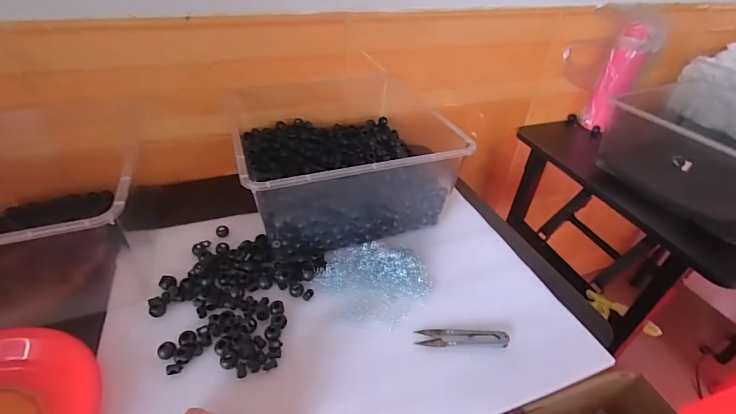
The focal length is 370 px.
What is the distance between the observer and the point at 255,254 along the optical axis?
492mm

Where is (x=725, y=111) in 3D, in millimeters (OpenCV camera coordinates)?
(834, -224, 872)

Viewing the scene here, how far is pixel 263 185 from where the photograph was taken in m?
0.400

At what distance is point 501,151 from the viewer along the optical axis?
929mm

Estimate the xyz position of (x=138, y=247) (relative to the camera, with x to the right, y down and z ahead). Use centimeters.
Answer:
(-30.4, 5.3, 49.3)

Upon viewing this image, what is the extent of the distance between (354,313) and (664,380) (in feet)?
4.419

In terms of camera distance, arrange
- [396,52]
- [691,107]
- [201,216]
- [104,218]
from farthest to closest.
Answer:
[691,107] > [396,52] > [201,216] > [104,218]

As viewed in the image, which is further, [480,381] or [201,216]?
[201,216]

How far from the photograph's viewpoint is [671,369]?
1215mm

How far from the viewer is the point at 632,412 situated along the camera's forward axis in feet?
1.889

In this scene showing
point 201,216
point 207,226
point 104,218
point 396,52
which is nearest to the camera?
point 104,218

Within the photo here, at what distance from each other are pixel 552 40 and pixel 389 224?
1.872 ft

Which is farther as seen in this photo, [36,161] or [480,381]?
[36,161]

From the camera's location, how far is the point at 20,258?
484 millimetres

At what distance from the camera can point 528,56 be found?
0.790 meters

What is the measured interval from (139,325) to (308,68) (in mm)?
458

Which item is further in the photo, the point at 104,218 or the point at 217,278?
the point at 217,278

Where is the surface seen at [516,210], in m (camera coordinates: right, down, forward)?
(0.377, 0.008, 0.945)

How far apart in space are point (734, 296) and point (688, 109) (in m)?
0.678

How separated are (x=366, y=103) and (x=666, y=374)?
52.80 inches

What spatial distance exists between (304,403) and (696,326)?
145.8 centimetres

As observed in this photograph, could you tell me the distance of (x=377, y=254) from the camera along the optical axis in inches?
19.58

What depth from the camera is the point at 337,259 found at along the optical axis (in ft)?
1.630
